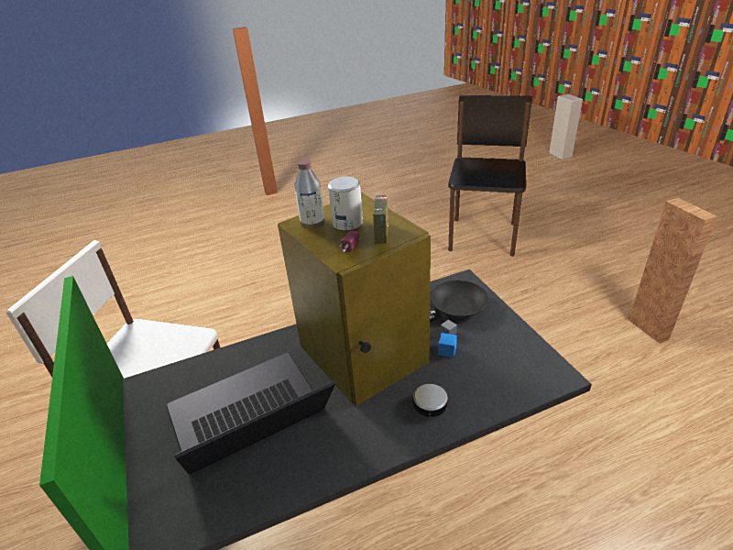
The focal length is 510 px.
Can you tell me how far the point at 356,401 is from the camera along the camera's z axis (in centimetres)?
129.6

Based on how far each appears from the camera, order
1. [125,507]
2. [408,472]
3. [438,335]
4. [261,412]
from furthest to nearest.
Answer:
[408,472] > [438,335] > [261,412] > [125,507]

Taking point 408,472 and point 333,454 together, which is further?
point 408,472

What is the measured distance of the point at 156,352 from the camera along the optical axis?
1.958 m

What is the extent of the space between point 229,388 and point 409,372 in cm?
48.5

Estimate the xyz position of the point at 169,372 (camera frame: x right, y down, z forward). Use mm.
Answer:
(-561, 277, 1444)

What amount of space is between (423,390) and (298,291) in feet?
1.346

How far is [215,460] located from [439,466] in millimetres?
1080

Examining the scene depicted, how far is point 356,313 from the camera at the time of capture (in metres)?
1.143

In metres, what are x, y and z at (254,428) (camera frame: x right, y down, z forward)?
(-0.242, 0.331, 1.096)

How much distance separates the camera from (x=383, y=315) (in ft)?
3.938

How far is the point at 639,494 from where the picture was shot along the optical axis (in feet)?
6.087

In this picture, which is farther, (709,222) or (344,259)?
(709,222)

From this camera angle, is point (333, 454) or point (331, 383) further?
point (333, 454)

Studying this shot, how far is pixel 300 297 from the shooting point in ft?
4.359

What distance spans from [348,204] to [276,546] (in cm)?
130.6

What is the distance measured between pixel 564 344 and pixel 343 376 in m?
1.593

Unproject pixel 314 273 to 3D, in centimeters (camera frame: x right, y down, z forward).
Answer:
(-11.9, -0.3, 117.3)

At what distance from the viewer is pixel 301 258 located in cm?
120.7

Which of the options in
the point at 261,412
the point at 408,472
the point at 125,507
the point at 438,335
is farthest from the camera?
the point at 408,472

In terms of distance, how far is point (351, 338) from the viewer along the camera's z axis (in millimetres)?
1171

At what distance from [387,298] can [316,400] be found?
0.929 ft

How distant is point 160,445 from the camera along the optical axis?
48.94 inches
